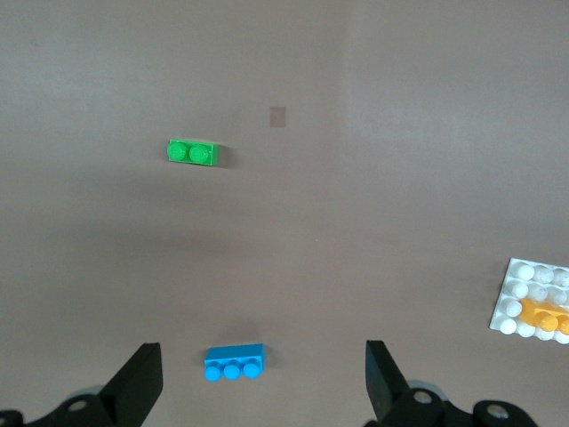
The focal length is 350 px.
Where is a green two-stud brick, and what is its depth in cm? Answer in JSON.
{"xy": [184, 151], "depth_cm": 48.7}
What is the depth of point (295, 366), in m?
0.606
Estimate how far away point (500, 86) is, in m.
0.507
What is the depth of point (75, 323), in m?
0.596
